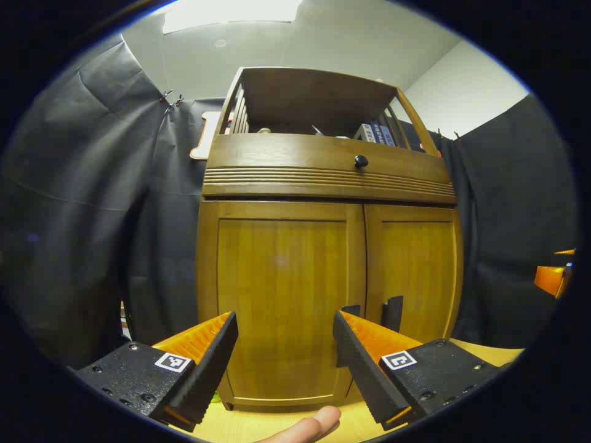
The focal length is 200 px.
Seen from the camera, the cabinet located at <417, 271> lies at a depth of 30 cm.
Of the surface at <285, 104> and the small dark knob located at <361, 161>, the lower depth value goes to the small dark knob located at <361, 161>.
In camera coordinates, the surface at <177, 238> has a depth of 62 cm.
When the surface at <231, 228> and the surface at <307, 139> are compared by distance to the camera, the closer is the surface at <231, 228>.
